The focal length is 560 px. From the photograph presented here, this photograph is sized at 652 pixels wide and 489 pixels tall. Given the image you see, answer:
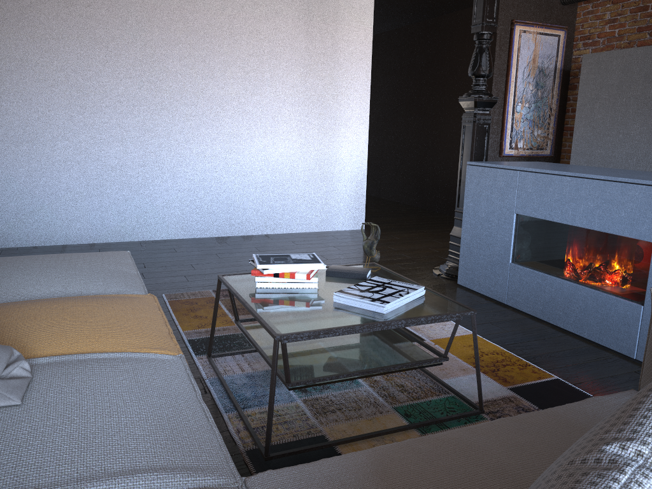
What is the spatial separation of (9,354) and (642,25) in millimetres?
6426

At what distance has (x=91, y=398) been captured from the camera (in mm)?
1280

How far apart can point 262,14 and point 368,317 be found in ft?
13.0

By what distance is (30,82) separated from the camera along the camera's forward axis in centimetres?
444

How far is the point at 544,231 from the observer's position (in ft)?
10.3

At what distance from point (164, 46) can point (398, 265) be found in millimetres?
2701

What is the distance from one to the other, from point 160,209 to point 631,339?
384 cm

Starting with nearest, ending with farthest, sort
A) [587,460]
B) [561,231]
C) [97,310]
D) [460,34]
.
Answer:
[587,460], [97,310], [561,231], [460,34]

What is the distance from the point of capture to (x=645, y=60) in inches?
195

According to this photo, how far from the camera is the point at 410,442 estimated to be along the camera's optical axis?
1.23m

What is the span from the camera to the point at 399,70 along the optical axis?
312 inches

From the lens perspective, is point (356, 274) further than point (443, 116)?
No

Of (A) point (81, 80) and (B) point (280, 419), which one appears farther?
(A) point (81, 80)

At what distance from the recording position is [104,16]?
455 cm

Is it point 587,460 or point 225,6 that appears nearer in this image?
point 587,460

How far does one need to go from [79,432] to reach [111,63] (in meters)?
4.18

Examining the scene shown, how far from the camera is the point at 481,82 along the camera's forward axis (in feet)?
12.6

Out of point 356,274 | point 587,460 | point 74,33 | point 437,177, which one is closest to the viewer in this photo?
point 587,460

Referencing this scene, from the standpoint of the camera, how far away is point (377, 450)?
1196 mm

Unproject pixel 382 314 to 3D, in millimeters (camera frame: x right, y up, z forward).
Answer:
(197, -229, 1954)

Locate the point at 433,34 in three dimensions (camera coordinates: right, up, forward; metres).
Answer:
(1.36, 2.69, 7.13)

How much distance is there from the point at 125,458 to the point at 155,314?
969 millimetres

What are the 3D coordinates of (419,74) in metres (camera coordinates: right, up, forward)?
(1.24, 2.29, 7.46)
